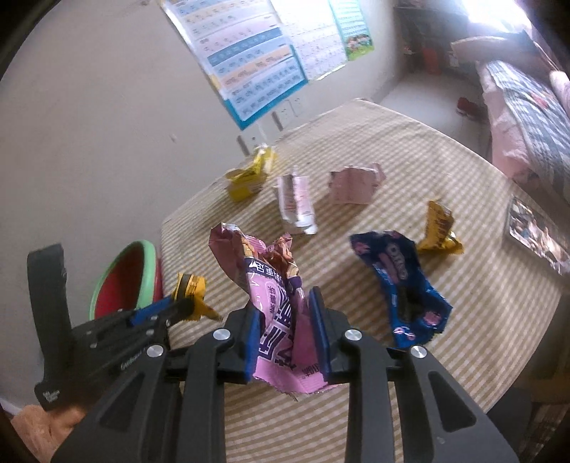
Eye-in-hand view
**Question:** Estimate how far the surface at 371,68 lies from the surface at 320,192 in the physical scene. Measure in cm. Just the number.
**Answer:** 136.8

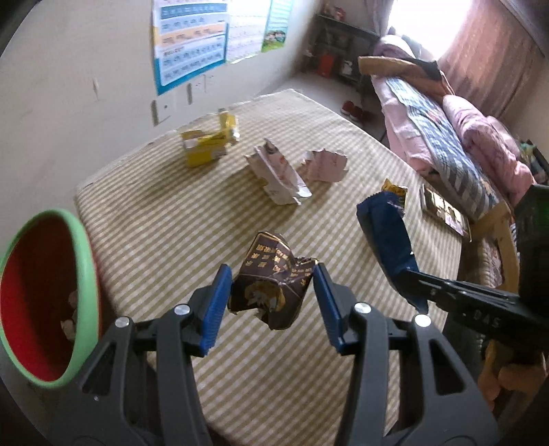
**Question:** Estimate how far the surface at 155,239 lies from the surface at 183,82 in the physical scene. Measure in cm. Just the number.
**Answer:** 62.8

